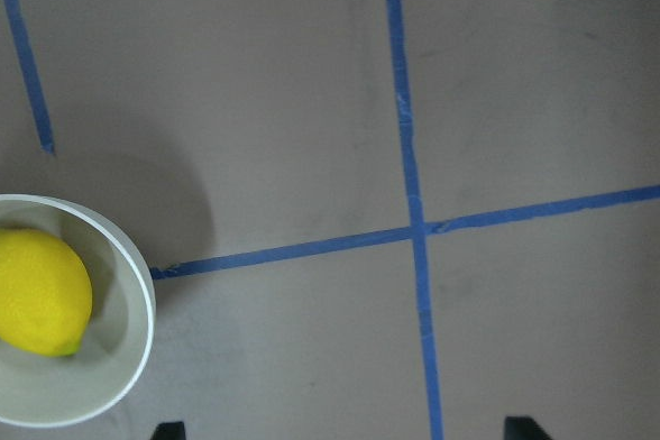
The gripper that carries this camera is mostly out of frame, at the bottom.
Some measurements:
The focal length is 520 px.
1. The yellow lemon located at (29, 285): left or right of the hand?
Left
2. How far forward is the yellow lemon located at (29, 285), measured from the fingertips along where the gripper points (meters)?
Around 0.166 meters
